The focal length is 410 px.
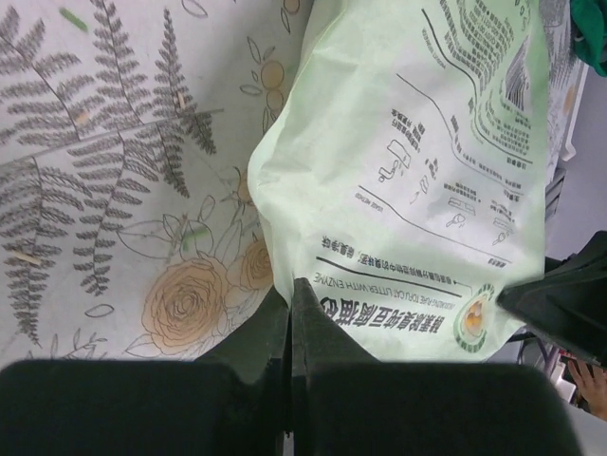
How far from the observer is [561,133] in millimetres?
593

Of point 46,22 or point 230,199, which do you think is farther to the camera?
point 230,199

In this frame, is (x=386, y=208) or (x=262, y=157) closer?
(x=262, y=157)

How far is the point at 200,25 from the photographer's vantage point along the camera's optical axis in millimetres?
136

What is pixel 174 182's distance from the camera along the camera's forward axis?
0.144m

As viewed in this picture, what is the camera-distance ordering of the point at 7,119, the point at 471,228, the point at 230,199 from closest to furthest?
the point at 7,119 < the point at 230,199 < the point at 471,228

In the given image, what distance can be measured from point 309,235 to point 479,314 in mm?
176

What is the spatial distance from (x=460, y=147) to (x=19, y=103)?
8.33 inches

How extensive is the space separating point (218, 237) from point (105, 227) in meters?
0.047

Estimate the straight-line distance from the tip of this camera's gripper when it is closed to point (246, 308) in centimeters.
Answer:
5.0

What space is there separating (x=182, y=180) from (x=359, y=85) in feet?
0.254

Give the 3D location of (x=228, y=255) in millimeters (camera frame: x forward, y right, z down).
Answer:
(173, -32, 11)

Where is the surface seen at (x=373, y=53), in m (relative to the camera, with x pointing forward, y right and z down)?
(0.164, 0.028, -0.070)

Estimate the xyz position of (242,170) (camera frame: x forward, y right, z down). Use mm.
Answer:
(166, -25, -23)

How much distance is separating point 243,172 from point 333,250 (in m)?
0.049

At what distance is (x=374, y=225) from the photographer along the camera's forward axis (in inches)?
7.42

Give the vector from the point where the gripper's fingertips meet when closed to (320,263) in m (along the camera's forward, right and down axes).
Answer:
(0.020, 0.011, -0.006)

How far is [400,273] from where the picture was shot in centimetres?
21.2

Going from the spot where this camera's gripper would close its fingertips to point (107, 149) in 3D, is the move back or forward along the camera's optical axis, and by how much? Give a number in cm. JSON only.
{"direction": "back", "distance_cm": 2.5}

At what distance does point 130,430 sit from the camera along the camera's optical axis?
0.099 feet

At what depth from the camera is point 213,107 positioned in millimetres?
149

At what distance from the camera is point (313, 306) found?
0.110 metres

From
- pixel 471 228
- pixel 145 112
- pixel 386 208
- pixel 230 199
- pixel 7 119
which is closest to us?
pixel 7 119

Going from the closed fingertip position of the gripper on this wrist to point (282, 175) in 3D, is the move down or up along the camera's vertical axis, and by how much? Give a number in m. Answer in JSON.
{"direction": "up", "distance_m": 0.039}

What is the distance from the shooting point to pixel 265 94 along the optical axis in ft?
0.542

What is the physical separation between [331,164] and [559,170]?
633 millimetres

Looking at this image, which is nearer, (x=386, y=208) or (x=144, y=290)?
(x=144, y=290)
